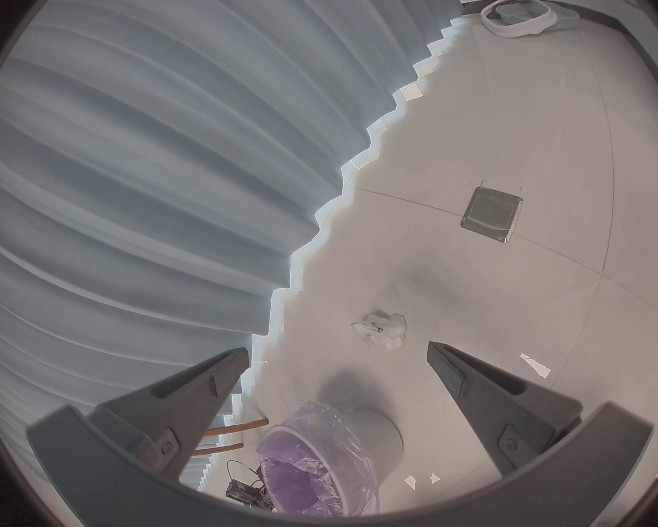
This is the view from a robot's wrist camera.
Of the point at (313, 295) and the point at (405, 167), the shallower in depth is the point at (405, 167).
The point at (247, 386) lies at roughly 78.8 centimeters from the camera.
Along the camera's viewing axis, the point at (309, 138) is 55.0 centimeters out.
Of the point at (247, 337) and the point at (483, 344), the one in front from the camera's view is the point at (483, 344).
The distance of the point at (483, 344) from the point at (313, 295) is about 51.0 centimeters.
